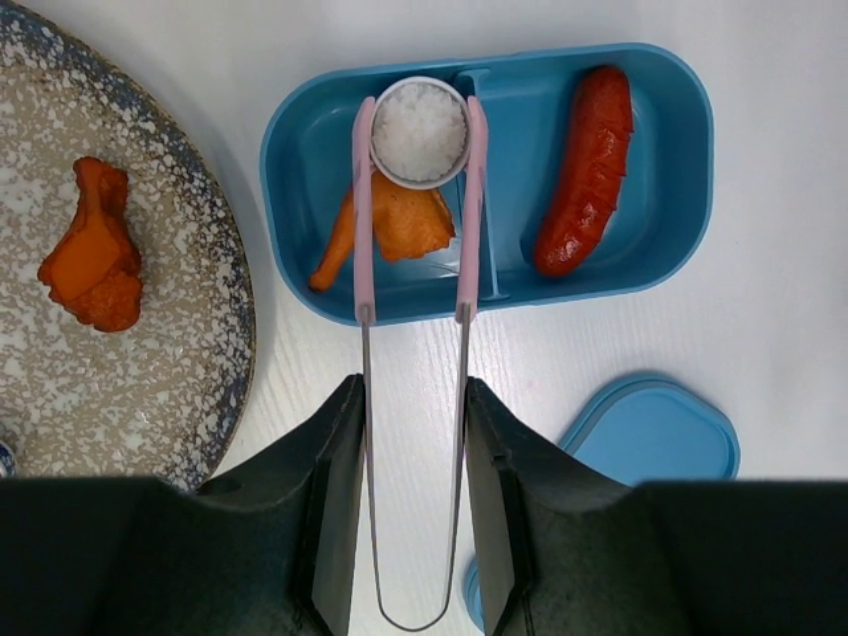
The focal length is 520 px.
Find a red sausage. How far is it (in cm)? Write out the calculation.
Location: (584, 204)
Edges: (562, 275), (617, 69)
Span in pixels = sqrt((617 - 562)^2 + (275 - 69)^2) = 213 px
Physical span ≈ 9.3 cm
Depth = focal length * physical span / span in pixels = 520 * 9.3 / 213 = 22.7 cm
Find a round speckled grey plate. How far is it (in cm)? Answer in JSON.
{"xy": [142, 400], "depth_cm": 25.4}
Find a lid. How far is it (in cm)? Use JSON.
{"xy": [645, 429], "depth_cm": 28.6}
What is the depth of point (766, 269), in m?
0.277
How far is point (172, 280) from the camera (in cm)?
24.1
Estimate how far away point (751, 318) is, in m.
0.283
